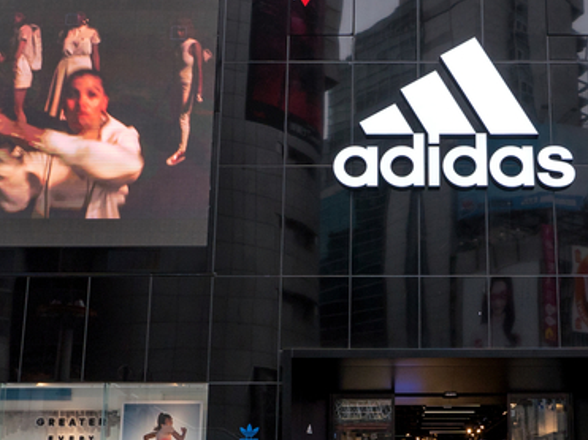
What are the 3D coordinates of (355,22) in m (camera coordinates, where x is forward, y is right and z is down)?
(17.57, 1.33, -3.99)

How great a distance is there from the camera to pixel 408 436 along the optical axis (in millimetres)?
17026

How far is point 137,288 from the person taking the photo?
642 inches

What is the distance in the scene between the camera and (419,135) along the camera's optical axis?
54.6 feet

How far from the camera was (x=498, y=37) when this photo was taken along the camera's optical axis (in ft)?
56.0

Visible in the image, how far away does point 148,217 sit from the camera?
1666 centimetres

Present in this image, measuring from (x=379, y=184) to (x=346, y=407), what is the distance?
4603mm

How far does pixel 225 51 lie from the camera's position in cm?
1767

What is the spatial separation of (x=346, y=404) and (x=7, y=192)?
25.7 ft

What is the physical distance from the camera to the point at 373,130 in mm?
16770

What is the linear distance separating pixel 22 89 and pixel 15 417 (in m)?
6.48

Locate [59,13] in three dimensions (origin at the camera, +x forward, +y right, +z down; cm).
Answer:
(1819, -465, -411)

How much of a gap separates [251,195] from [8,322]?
514 centimetres

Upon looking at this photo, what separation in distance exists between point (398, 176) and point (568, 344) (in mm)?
4621

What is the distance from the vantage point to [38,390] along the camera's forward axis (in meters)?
16.3

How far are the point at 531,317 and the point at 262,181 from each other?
5.85 metres

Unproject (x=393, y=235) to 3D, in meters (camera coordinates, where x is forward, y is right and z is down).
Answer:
(16.08, 1.96, 0.31)

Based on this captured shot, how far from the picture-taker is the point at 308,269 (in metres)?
16.1
